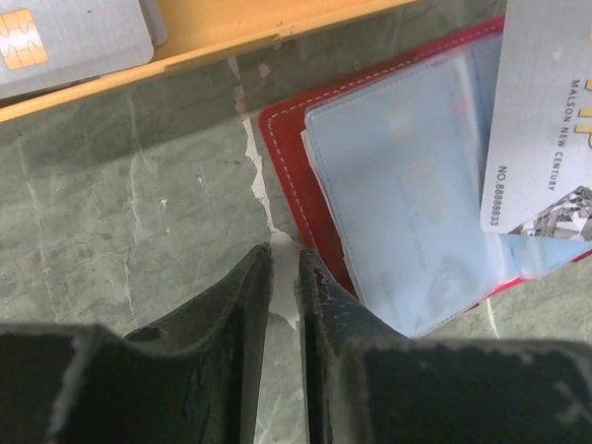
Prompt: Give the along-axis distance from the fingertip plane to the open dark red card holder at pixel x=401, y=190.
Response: Around 0.7 inches

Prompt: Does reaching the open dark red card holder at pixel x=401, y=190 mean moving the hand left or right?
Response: Right

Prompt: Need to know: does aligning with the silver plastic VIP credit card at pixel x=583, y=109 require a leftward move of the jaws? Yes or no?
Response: No

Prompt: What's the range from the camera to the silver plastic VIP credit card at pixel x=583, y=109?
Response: Around 5.2 inches

